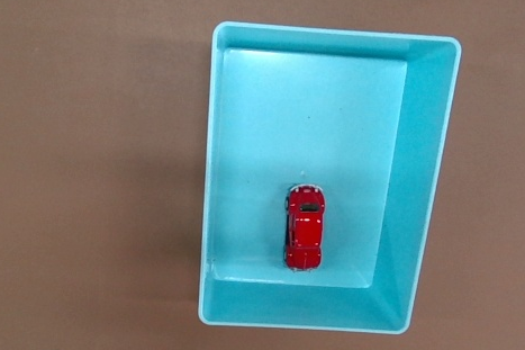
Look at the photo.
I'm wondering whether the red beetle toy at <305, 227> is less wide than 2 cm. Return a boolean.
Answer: false
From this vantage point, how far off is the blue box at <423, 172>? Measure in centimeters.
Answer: ~47 cm
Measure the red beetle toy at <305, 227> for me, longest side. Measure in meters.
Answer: ~0.11 m
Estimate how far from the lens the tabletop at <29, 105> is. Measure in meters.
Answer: ~0.53 m
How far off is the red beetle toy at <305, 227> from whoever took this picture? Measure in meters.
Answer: ~0.53 m
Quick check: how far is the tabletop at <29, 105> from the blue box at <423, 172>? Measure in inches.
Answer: ~18 in
